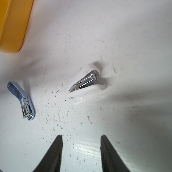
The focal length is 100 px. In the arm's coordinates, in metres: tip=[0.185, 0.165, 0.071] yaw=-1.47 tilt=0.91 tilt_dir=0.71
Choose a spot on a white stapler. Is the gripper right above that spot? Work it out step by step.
White stapler: pixel (85, 81)
Going straight down, the gripper lands at: (103, 129)
Gap right in the picture ≈ -0.023 m
Gap up in the picture ≈ 0.068 m
Picture right, in the arm's axes = (cos(yaw), sin(yaw)) = (cos(-1.47), sin(-1.47)) = (0.101, -0.995)
Picture up, in the arm's axes = (-sin(yaw), cos(yaw)) = (0.995, 0.101)
Move = gap right * picture right + gap up * picture up = -0.023 * (0.101, -0.995) + 0.068 * (0.995, 0.101) = (0.065, 0.030) m
New position = tip + move = (0.185, 0.165) + (0.065, 0.030) = (0.250, 0.195) m
Length of the move = sqrt(0.065^2 + 0.030^2) = 0.072 m
Lined up (within 0.02 m)? 0.072 >= 0.02, so no
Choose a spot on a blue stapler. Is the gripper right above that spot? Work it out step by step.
Blue stapler: pixel (22, 101)
Going straight down, the gripper lands at: (103, 129)
Gap right in the picture ≈ -0.200 m
Gap up in the picture ≈ 0.045 m
Picture right, in the arm's axes = (cos(yaw), sin(yaw)) = (cos(-1.47), sin(-1.47)) = (0.101, -0.995)
Picture up, in the arm's axes = (-sin(yaw), cos(yaw)) = (0.995, 0.101)
Move = gap right * picture right + gap up * picture up = -0.200 * (0.101, -0.995) + 0.045 * (0.995, 0.101) = (0.025, 0.204) m
New position = tip + move = (0.185, 0.165) + (0.025, 0.204) = (0.210, 0.369) m
Length of the move = sqrt(0.025^2 + 0.204^2) = 0.206 m
Lined up (within 0.02 m)? 0.206 >= 0.02, so no
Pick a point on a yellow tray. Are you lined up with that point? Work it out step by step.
Yellow tray: pixel (9, 26)
Going straight down, the gripper lands at: (103, 129)
Gap right in the picture ≈ -0.260 m
Gap up in the picture ≈ 0.255 m
Picture right, in the arm's axes = (cos(yaw), sin(yaw)) = (cos(-1.47), sin(-1.47)) = (0.101, -0.995)
Picture up, in the arm's axes = (-sin(yaw), cos(yaw)) = (0.995, 0.101)
Move = gap right * picture right + gap up * picture up = -0.260 * (0.101, -0.995) + 0.255 * (0.995, 0.101) = (0.227, 0.284) m
New position = tip + move = (0.185, 0.165) + (0.227, 0.284) = (0.412, 0.449) m
Length of the move = sqrt(0.227^2 + 0.284^2) = 0.364 m
Lined up (within 0.02 m)? 0.364 >= 0.02, so no
